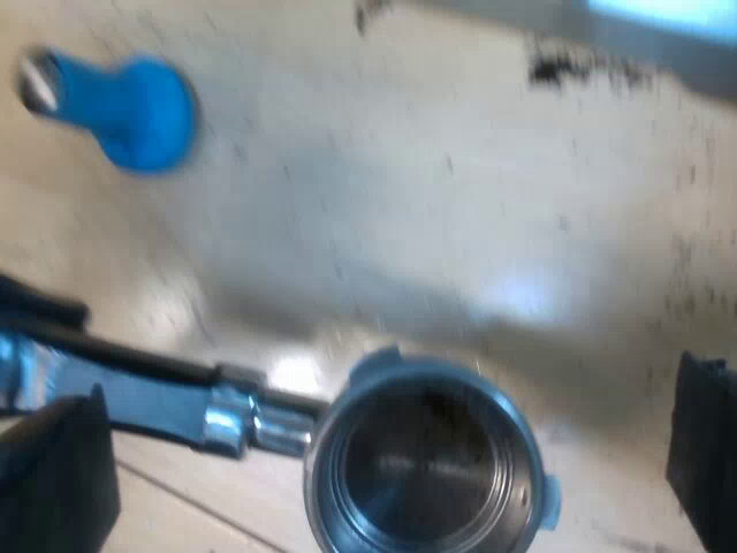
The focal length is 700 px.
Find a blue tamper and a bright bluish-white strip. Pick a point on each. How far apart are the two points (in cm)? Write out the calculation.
Blue tamper: pixel (139, 108), depth ≈ 30.7 cm
Bright bluish-white strip: pixel (655, 19), depth ≈ 27.1 cm
Difference across the image ≈ 21.1 cm
Depth difference = 30.7 - 27.1 = 3.6 cm
Distance = √(difference across the image² + depth difference²) = √(21.1² + 3.6²) = 21.4 cm
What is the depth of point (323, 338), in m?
0.311
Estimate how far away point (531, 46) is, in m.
0.285
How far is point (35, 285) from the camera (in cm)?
35.2
